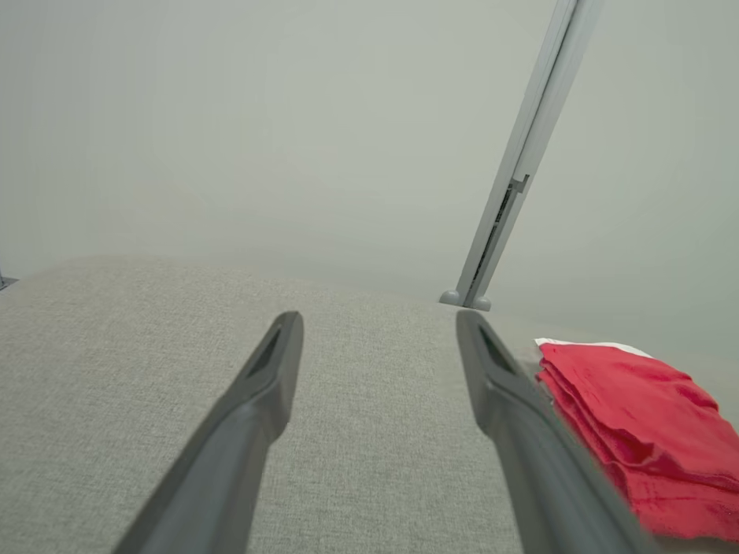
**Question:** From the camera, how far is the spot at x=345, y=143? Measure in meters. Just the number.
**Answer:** 0.709

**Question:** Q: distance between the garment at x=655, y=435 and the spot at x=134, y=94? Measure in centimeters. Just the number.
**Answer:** 84.9

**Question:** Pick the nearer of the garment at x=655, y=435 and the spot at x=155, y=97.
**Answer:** garment at x=655, y=435

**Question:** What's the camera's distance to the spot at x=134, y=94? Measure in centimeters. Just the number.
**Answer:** 68.0

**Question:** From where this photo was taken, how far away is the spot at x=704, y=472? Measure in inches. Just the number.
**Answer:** 8.2

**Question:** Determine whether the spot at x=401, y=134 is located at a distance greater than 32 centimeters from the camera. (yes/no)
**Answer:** yes

